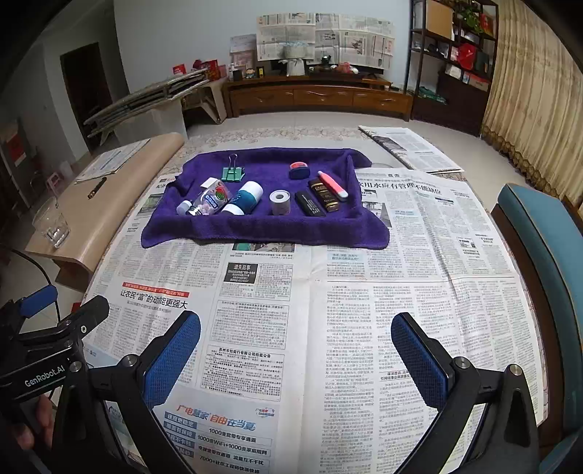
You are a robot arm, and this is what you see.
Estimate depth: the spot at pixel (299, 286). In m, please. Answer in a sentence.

The z-distance from the camera to the spot at pixel (299, 286) is 0.270 m.

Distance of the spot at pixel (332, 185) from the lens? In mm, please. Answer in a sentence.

The distance between the lens and the spot at pixel (332, 185) is 368 mm.

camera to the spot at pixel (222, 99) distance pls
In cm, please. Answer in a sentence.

The z-distance from the camera to the spot at pixel (222, 99) is 172.1 cm.

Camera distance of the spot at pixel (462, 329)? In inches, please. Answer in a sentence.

From the viewpoint of this photo, the spot at pixel (462, 329) is 8.4 in away.

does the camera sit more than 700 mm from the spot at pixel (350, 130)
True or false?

false

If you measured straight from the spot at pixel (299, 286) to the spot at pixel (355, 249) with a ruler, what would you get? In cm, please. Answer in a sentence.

The direct distance between the spot at pixel (299, 286) and the spot at pixel (355, 249) works out to 9.5 cm.

